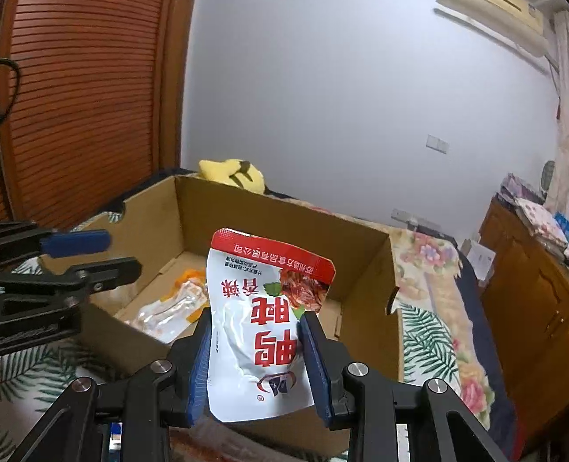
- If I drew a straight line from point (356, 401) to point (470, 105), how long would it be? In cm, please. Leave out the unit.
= 210.3
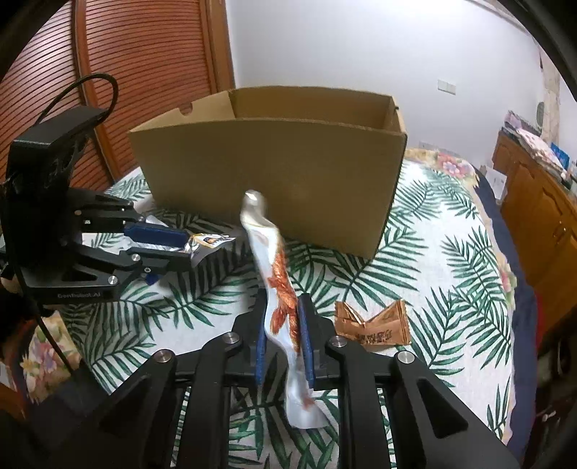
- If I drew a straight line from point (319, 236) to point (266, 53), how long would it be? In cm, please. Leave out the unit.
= 213.4
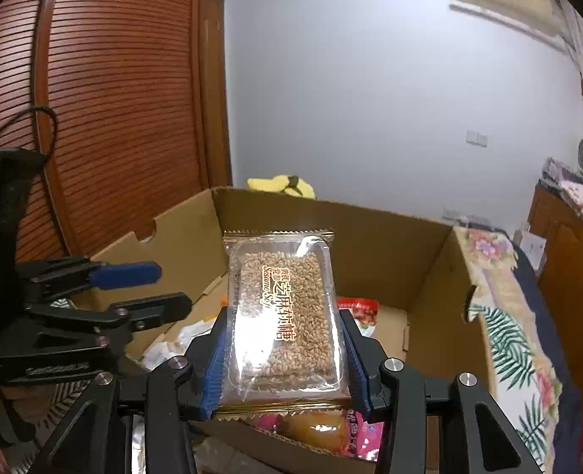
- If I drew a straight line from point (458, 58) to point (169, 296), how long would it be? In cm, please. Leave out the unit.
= 202.4
